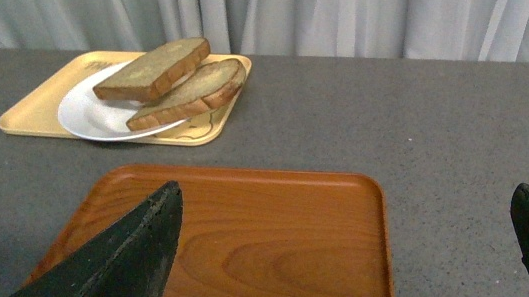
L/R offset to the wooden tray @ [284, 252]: 4 centimetres left
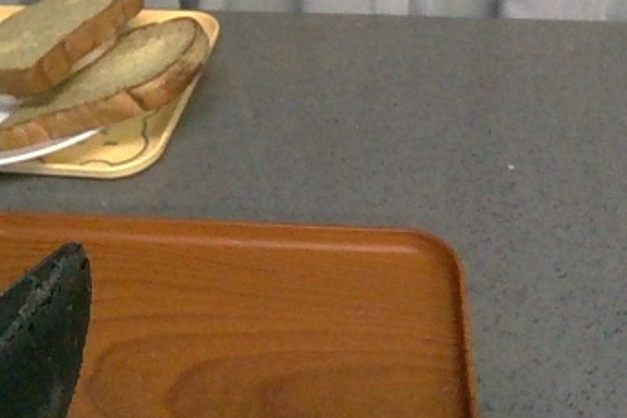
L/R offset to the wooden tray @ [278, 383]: 4 centimetres left
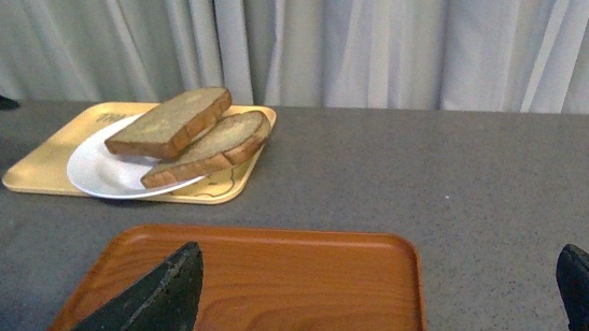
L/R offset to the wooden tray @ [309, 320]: 4 centimetres left
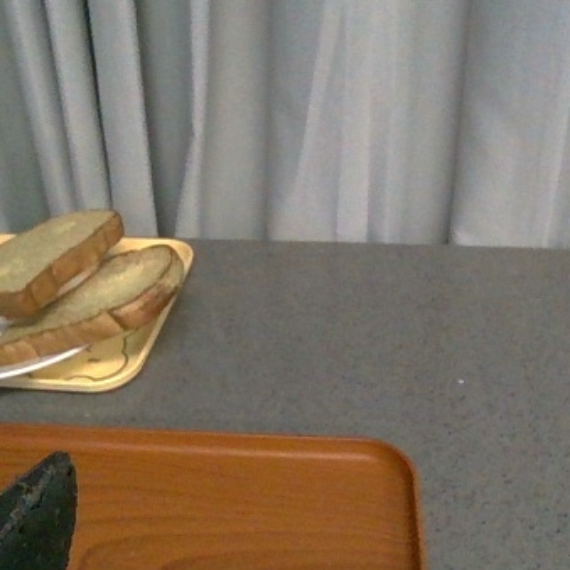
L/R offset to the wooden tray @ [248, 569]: 4 centimetres left
